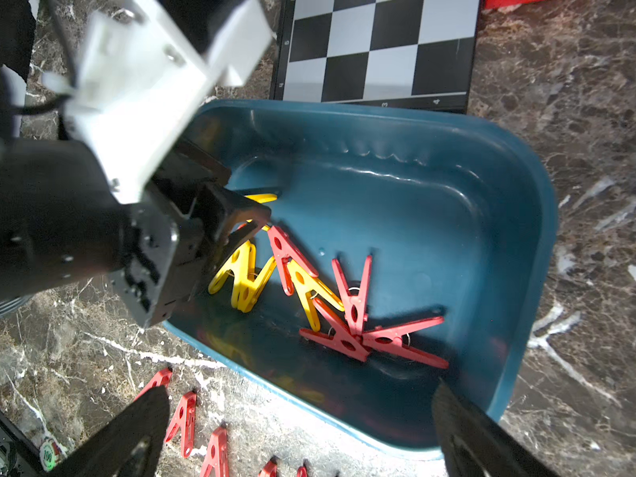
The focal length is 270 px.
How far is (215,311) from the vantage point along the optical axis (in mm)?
229

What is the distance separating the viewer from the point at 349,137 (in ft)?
0.599

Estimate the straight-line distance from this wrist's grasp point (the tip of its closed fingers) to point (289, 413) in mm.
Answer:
162

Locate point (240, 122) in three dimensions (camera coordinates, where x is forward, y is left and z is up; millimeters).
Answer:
(202, 60, 82)

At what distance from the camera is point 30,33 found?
0.451 meters

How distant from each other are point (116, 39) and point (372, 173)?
0.554ft

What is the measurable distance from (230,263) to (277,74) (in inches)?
6.03

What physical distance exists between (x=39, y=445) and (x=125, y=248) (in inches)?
18.45

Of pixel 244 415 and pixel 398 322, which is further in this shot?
pixel 244 415

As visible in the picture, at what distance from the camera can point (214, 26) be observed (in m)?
0.091

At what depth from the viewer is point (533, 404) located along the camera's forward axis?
17.6 centimetres

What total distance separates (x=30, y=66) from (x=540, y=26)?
662 mm

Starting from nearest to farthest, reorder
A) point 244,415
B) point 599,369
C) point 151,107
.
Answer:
point 151,107
point 599,369
point 244,415

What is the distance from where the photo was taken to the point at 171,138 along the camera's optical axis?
0.098 metres

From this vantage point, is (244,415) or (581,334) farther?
(244,415)

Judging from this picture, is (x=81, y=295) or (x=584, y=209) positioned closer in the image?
(x=584, y=209)

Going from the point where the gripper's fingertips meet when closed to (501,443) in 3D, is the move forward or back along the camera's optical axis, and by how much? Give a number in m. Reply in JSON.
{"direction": "back", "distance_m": 0.024}

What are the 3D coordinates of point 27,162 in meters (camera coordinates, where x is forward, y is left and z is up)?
(0.087, 0.102, 0.025)

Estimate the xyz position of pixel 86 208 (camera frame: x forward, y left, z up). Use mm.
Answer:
(96, 89, 11)

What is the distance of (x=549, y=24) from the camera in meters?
0.188

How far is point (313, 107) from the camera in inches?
6.39

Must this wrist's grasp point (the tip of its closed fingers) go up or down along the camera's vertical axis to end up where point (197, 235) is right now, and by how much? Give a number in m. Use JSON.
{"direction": "up", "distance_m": 0.054}

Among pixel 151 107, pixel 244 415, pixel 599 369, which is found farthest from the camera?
pixel 244 415

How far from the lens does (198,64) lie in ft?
0.298

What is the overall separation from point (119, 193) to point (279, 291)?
0.150m

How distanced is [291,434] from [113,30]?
0.265 meters

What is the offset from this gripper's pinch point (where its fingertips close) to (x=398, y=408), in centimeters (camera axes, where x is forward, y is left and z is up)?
(7.3, -5.6, -4.4)
